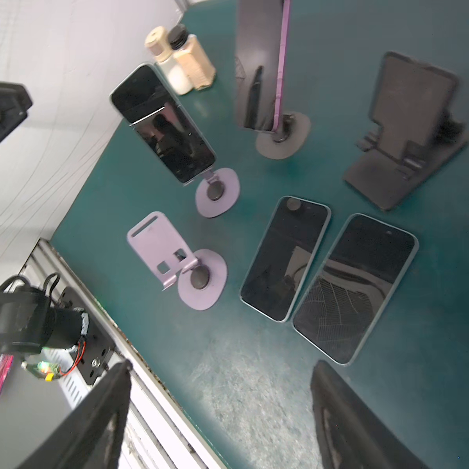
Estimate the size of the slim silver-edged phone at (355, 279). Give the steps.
Physical size: about 14.9 cm
Edge pixels: (317, 348), (388, 224)
Size in the image = sqrt((388 - 317)^2 + (348 - 224)^2) = 143 px
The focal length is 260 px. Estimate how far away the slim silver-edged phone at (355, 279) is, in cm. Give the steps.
Distance from the camera = focal length * physical size / size in the image = 260 * 14.9 / 143 = 27.1 cm
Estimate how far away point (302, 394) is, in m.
0.280
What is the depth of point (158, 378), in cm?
37.6
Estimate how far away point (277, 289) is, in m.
0.328
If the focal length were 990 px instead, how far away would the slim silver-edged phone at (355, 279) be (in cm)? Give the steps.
Distance from the camera = focal length * physical size / size in the image = 990 * 14.9 / 143 = 103.2 cm
